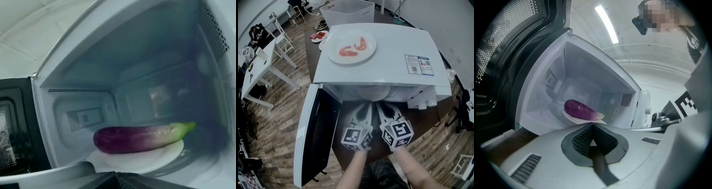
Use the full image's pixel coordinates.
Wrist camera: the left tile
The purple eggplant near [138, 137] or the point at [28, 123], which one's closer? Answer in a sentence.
Depth-wise, of the point at [28, 123] and the purple eggplant near [138, 137], the nearer is the purple eggplant near [138, 137].
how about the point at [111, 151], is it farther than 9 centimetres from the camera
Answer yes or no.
Yes.
